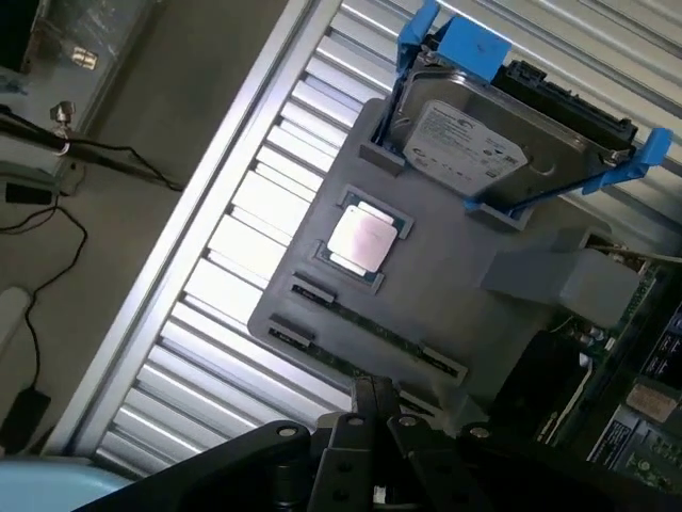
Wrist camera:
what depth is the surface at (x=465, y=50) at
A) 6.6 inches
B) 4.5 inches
A
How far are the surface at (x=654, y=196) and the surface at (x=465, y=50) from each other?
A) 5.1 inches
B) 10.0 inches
B
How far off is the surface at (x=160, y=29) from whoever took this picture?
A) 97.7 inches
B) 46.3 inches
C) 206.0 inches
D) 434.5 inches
B
